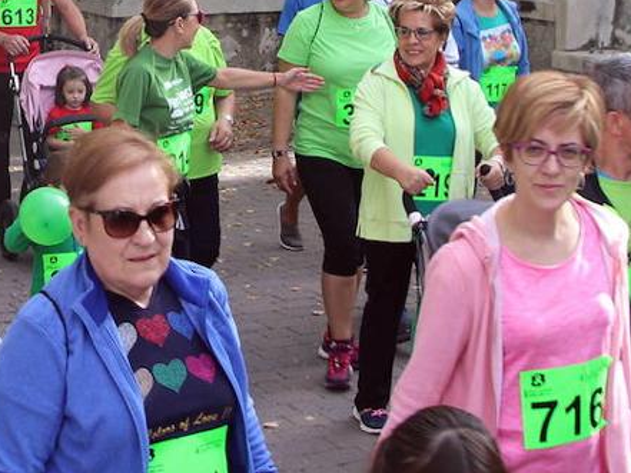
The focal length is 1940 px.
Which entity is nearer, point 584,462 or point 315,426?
point 584,462

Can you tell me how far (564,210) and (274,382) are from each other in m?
4.73

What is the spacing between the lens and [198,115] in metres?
9.41

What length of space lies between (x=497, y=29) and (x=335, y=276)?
1808mm

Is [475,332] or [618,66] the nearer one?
[475,332]

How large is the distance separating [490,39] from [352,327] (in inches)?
65.1

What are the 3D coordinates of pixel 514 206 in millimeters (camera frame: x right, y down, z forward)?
(487, -74, 4839)

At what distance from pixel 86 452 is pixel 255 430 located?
477mm

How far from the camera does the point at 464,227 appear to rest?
4779 millimetres

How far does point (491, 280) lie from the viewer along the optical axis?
4728 millimetres

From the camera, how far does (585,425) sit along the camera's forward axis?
479cm

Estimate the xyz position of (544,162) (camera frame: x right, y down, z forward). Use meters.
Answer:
(0.55, -0.18, 4.72)

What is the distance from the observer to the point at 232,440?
416cm

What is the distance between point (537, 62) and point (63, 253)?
9.81 meters

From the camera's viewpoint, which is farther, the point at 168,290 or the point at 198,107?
the point at 198,107

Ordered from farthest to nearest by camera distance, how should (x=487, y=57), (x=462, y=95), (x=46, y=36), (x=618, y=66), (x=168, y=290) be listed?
(x=46, y=36) → (x=487, y=57) → (x=462, y=95) → (x=618, y=66) → (x=168, y=290)

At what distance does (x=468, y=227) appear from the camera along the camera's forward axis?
15.7 ft

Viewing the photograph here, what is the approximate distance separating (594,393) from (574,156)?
1.91 ft

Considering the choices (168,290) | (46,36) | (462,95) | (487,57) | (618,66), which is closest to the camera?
(168,290)

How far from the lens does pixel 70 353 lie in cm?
391

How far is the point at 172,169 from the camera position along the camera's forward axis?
4141 mm

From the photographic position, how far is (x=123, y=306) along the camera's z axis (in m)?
4.05

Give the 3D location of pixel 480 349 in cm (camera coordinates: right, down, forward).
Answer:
(39, 27, 471)
